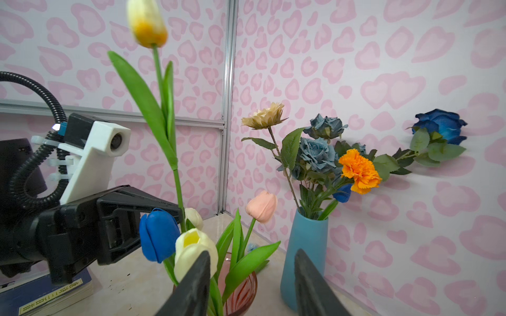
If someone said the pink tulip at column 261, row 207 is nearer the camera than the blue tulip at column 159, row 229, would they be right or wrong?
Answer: wrong
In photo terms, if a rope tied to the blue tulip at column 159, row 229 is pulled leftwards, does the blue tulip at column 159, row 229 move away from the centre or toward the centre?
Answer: away from the centre
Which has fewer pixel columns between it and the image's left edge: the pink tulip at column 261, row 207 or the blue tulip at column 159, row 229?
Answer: the blue tulip
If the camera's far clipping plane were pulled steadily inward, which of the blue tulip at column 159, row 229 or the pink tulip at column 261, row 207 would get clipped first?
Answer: the pink tulip
